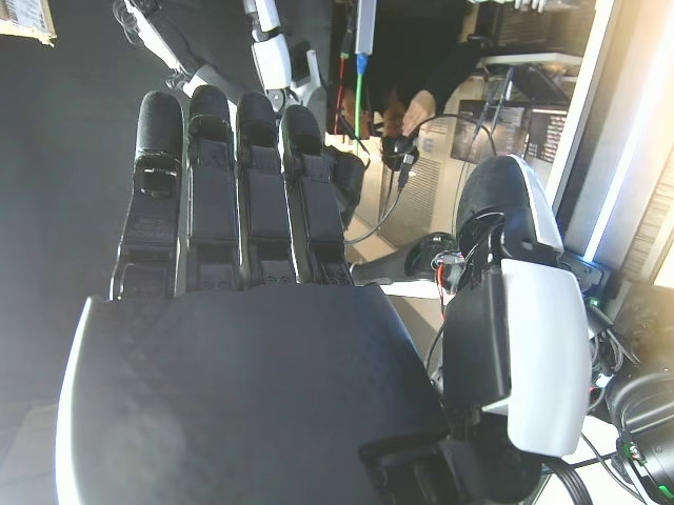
From where the picture was taken, point 658,144 is about 32.1 cm away.
The distance between the lens and point 610,405 is 30.3 cm.
Relative to the camera, point 632,263 sits at a depth of 35.1 cm.
Point 657,233 has a depth from the camera of 32.9 cm.
In camera coordinates, point 653,75 has a depth of 31.9 cm.
From where the picture was taken, point 651,371 is about 28.2 cm away.
The range from the camera to point 613,204 is 36.5 cm.
